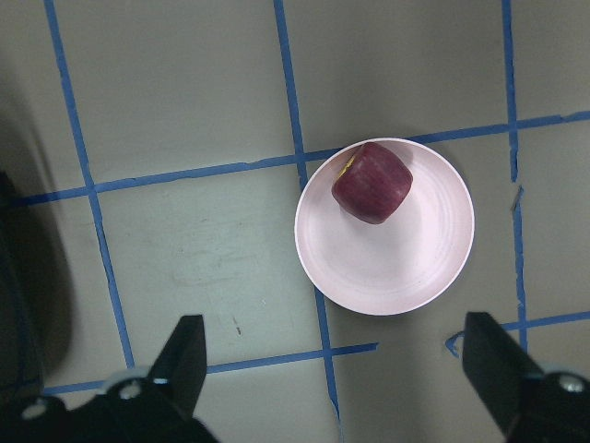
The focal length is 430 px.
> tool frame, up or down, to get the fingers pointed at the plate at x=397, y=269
down
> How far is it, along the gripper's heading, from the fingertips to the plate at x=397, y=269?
32.9 cm
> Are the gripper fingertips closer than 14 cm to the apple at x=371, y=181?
no
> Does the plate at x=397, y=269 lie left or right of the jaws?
right
